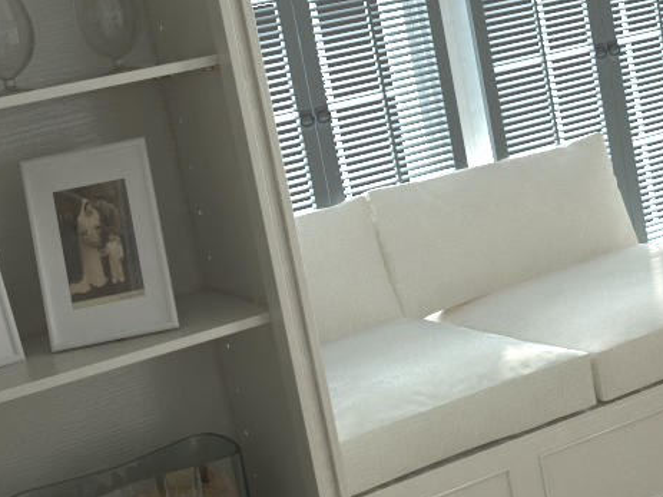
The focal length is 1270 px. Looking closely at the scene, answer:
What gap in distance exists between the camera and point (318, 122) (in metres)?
3.26

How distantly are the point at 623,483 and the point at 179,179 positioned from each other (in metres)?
1.25

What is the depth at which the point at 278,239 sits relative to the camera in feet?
6.37

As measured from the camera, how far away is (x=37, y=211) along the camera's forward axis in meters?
2.01

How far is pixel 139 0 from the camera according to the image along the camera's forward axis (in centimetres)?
220

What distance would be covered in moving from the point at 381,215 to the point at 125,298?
1.37m

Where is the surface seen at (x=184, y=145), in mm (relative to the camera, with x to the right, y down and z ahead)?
(-258, -180, 2210)

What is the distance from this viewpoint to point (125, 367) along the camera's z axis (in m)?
2.24

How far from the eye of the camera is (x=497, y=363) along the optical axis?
2720 millimetres

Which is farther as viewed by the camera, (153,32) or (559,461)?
(559,461)

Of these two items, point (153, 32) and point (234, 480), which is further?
point (153, 32)

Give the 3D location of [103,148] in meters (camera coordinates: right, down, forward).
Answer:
(-0.36, -0.16, 2.01)

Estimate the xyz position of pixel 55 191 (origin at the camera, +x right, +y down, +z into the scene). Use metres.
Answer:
(-0.44, -0.09, 2.01)

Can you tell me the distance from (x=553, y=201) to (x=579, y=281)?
27 cm

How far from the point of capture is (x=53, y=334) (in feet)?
6.50

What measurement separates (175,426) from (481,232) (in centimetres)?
129

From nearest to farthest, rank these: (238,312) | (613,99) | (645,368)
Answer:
1. (238,312)
2. (645,368)
3. (613,99)

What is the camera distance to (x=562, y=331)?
2.93 m

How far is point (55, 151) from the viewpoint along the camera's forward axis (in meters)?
2.15

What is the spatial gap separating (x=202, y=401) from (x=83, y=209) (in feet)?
1.58

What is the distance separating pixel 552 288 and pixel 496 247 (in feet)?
0.61

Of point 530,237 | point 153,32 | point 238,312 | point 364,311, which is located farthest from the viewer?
point 530,237

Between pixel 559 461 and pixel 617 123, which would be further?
pixel 617 123
